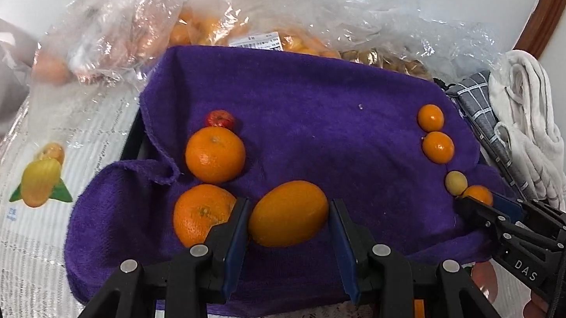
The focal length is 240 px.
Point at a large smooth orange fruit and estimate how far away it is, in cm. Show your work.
Location: (214, 153)
Edge pixels: (185, 155), (245, 155)
Size in pixels = 245 − 185 = 60 px
True size ≈ 3.9 cm
Depth = focal length × true size / size in pixels = 240 × 3.9 / 60 = 15.6 cm
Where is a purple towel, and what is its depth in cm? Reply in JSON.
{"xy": [337, 125], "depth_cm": 22.4}
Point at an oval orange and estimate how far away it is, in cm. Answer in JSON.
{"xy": [437, 146], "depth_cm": 20.8}
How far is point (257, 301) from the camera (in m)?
0.10
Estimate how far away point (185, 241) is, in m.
0.11
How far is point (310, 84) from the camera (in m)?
0.24
